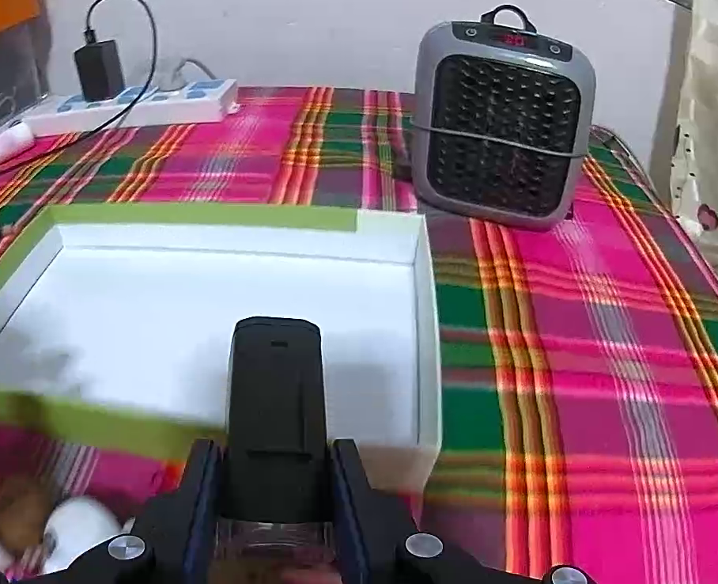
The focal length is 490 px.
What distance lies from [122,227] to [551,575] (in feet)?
0.95

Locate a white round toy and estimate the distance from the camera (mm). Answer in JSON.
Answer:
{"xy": [82, 525], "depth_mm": 133}

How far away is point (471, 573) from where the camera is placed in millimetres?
71

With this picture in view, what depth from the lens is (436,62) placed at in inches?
10.82

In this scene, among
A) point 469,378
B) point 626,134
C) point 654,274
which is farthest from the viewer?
point 626,134

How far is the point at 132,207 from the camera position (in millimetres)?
267

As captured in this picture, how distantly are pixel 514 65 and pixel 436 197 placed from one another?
0.11m

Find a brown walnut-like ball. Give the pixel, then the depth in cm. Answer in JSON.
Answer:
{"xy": [19, 510], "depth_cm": 13.6}

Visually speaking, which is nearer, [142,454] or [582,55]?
[142,454]

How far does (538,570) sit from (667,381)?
0.14 m

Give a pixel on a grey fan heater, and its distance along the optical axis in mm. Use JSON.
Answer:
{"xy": [505, 149], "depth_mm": 292}

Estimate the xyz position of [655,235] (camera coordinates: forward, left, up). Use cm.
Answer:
(35.5, -25.3, 5.1)

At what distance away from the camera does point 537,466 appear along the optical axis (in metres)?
0.20

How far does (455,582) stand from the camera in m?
0.07

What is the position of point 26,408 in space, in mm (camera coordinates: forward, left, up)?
(167, 140, -48)

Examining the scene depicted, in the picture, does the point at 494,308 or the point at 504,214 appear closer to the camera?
the point at 494,308

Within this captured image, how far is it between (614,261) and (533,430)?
0.17 meters

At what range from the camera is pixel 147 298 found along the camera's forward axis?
25.5 centimetres

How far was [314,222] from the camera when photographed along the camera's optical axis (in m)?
0.27

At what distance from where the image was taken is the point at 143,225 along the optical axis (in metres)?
0.28
